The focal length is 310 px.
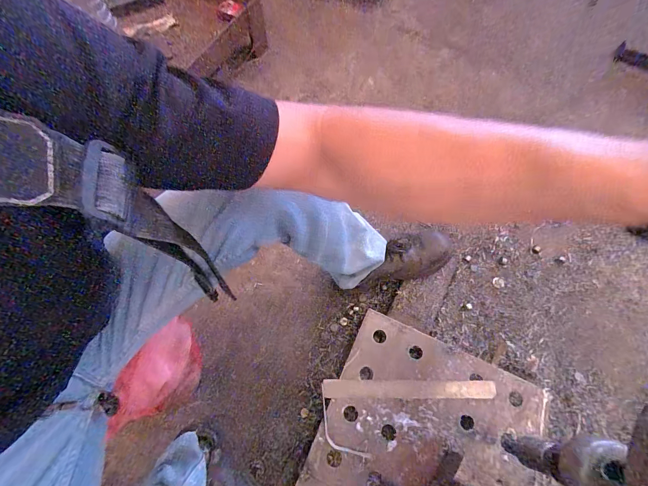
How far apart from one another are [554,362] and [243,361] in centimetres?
69.4

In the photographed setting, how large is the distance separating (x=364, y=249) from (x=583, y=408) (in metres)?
0.588

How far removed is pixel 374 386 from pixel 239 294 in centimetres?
36.8

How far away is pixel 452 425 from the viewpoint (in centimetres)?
56.5

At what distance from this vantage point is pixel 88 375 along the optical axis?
39.7 centimetres

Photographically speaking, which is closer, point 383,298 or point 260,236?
point 260,236

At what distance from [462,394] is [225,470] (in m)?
0.453

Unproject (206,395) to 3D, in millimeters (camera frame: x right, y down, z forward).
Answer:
(-251, 327, 663)

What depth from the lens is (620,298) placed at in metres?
0.770

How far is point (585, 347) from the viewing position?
0.713 m

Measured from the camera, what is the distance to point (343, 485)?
522 mm

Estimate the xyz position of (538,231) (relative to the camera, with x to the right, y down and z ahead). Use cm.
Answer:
(55.1, -2.9, 79.5)

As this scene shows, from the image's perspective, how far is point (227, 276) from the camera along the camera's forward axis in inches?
29.74

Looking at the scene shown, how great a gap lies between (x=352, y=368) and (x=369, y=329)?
8.2 centimetres

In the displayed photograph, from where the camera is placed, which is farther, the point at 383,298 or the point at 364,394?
the point at 383,298

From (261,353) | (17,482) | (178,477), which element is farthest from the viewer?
(261,353)

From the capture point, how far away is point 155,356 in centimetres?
54.9

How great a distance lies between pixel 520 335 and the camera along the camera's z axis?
27.98 inches

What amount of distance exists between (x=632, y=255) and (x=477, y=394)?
62.5cm

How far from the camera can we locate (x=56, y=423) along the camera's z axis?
38.0 centimetres

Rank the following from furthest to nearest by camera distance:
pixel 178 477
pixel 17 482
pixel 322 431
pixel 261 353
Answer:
pixel 261 353 → pixel 322 431 → pixel 178 477 → pixel 17 482

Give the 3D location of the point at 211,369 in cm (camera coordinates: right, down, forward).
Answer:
(-24.8, 27.8, 68.1)

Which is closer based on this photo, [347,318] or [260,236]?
[260,236]
